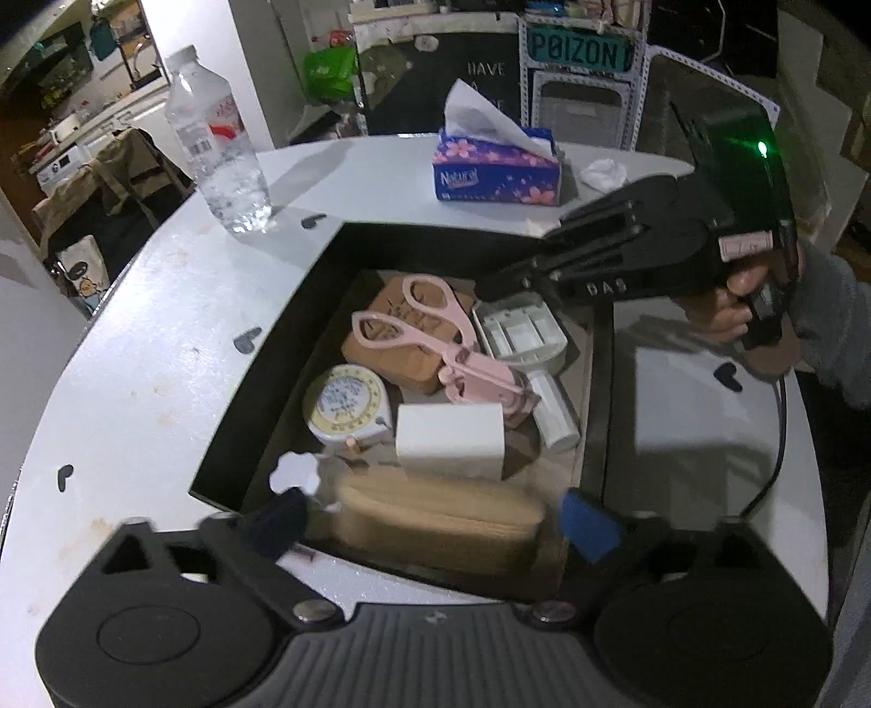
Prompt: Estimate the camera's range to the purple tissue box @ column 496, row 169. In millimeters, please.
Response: approximately 319 millimeters

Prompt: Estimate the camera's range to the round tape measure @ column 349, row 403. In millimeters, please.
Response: approximately 231 millimeters

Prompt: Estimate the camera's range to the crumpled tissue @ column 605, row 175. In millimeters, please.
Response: approximately 340 millimeters

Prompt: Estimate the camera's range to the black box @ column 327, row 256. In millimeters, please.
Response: approximately 236 millimeters

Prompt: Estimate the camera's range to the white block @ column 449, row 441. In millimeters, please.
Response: approximately 183 millimeters

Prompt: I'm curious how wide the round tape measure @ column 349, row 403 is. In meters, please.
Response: approximately 0.051 meters

